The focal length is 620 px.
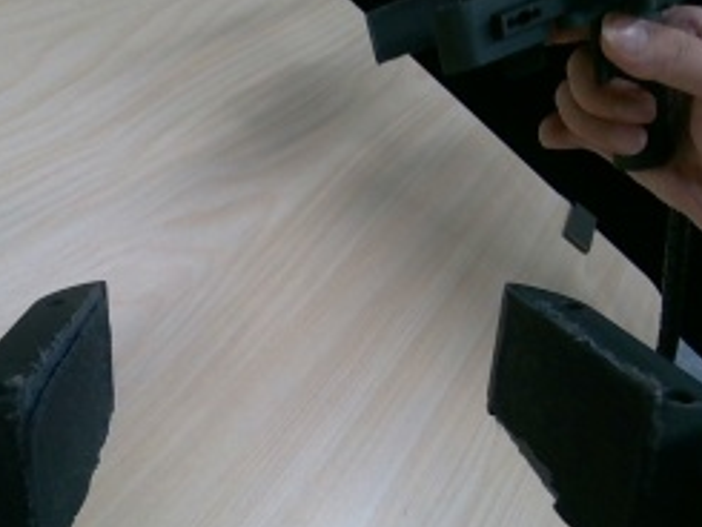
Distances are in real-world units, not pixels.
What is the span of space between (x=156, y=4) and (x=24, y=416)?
35.0 centimetres

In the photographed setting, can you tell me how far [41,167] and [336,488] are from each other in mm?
187

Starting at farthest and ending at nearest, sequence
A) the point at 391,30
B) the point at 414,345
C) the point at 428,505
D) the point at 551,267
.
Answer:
the point at 551,267 > the point at 414,345 > the point at 391,30 > the point at 428,505

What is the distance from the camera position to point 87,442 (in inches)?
3.20

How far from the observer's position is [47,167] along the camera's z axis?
0.259 m

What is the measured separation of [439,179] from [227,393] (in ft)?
0.730

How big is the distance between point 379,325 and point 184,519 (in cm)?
14.0

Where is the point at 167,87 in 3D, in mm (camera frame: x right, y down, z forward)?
(-99, -95, 326)

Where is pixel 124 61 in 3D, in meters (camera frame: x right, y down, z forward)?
(-0.120, -0.108, 0.319)

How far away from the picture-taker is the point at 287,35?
1.349 ft

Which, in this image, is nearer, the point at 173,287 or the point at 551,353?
the point at 551,353

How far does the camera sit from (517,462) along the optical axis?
31.8 centimetres

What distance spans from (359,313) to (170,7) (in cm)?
21.6

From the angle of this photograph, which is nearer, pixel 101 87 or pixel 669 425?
pixel 669 425

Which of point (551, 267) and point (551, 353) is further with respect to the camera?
point (551, 267)

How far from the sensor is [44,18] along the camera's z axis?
305mm

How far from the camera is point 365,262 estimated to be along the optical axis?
0.335m

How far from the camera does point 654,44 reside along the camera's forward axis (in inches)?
10.16

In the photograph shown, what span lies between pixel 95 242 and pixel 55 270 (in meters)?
0.023

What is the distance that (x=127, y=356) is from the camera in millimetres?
234

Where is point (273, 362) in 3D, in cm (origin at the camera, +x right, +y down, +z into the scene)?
(-3.4, 4.3, 27.0)

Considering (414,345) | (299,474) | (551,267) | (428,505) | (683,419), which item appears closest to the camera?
(683,419)

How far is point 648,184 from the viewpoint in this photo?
12.75 inches
